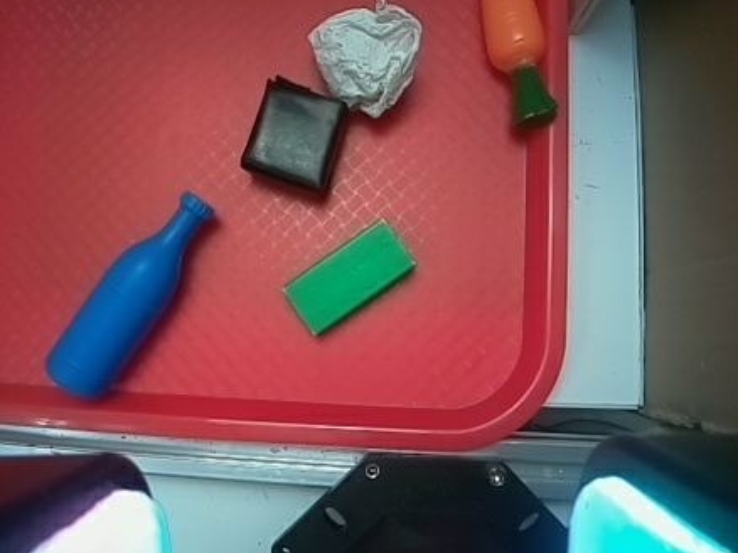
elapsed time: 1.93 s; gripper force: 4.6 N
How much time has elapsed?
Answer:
1.93 s
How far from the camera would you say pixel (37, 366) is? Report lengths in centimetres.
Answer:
28.1 cm.
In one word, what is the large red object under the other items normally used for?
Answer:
Carrying
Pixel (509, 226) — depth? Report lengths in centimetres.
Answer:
29.0 cm.
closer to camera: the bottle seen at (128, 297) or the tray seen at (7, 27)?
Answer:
The bottle.
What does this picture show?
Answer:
A red tray seen from above holds a blue toy bottle, a green block, a small black object, a crumpled white ball and an orange toy carrot with a green top.
